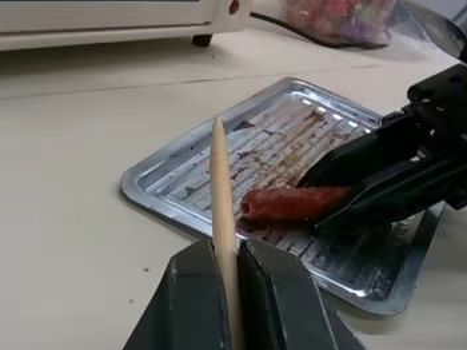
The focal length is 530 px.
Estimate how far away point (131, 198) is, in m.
0.25
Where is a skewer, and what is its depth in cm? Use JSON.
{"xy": [223, 209], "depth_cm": 11.3}
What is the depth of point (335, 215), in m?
0.25
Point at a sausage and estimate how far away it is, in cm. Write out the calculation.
Location: (292, 202)
Edge pixels: (242, 204), (339, 204)
Size in pixels = 339 − 242 = 97 px
Physical size ≈ 4.7 cm
Depth = focal length × physical size / size in pixels = 530 × 4.7 / 97 = 25.7 cm
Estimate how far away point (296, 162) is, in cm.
31.8
